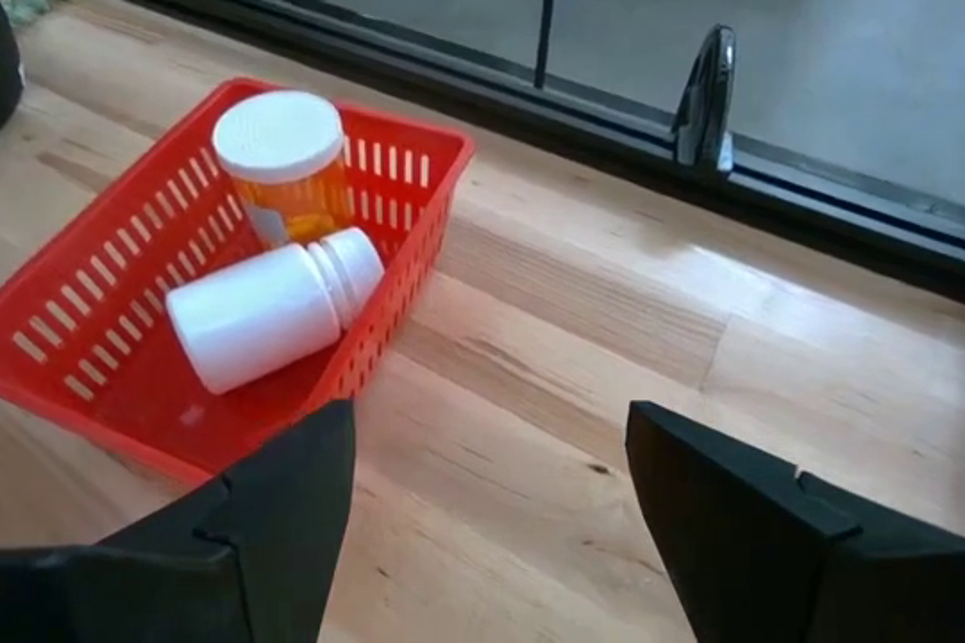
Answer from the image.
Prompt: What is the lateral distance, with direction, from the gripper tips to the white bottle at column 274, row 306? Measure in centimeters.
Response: Left by 6.9 centimetres.

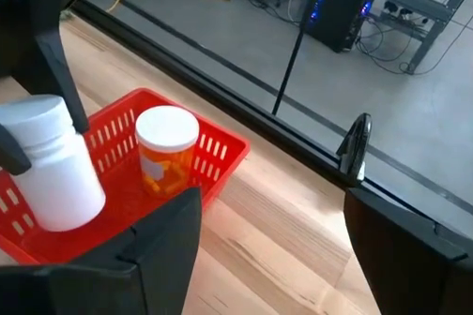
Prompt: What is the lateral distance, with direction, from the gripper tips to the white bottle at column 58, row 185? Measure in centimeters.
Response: Left by 11.2 centimetres.

